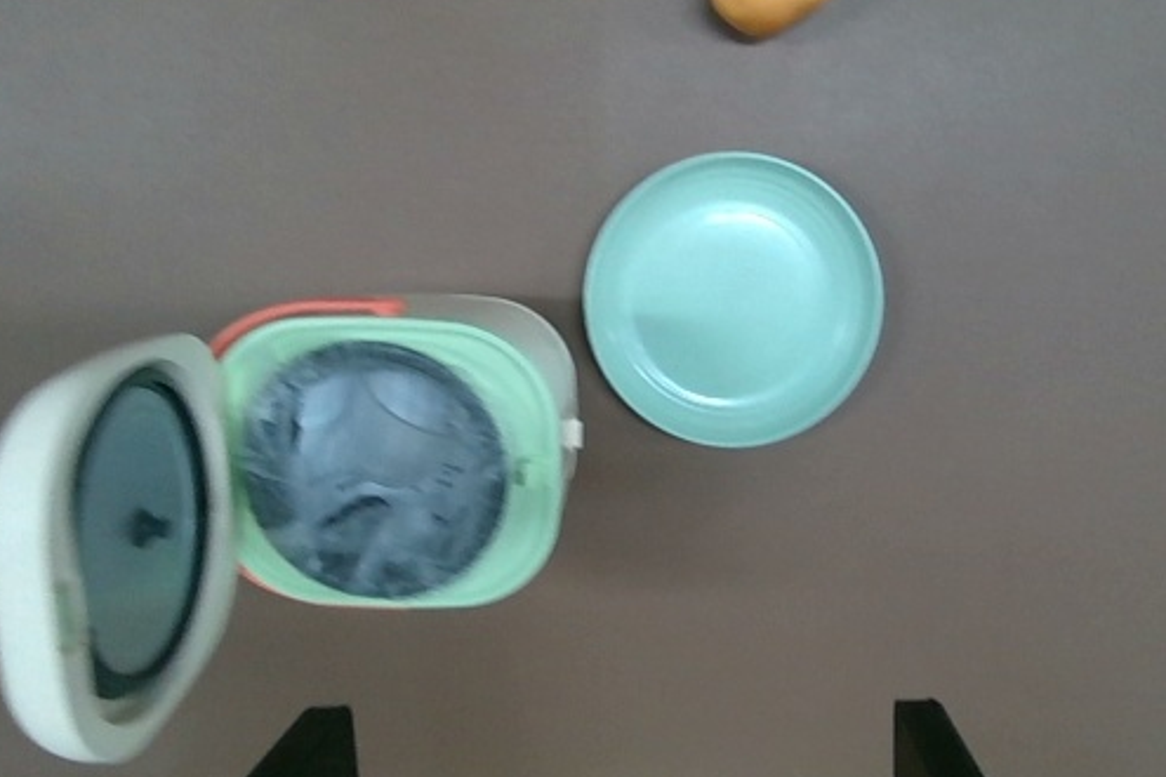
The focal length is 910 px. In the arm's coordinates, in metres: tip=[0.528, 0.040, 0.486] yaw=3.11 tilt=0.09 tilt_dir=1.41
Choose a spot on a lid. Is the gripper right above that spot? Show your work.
Lid: pixel (107, 568)
Going straight down, the gripper lands at: (688, 303)
Gap right in the picture ≈ -0.239 m
Gap up in the picture ≈ -0.069 m
Picture right, in the arm's axes = (cos(yaw), sin(yaw)) = (cos(3.11), sin(3.11)) = (-1.000, 0.032)
Picture up, in the arm's axes = (-sin(yaw), cos(yaw)) = (-0.032, -1.000)
Move = gap right * picture right + gap up * picture up = -0.239 * (-1.000, 0.032) + (-0.069) * (-0.032, -1.000) = (0.241, 0.061) m
Target = tip + move = (0.528, 0.040) + (0.241, 0.061) = (0.769, 0.101) m
Length of the move = sqrt(0.241^2 + 0.061^2) = 0.249 m
Lined up (within 0.02 m)? 0.249 >= 0.02, so no
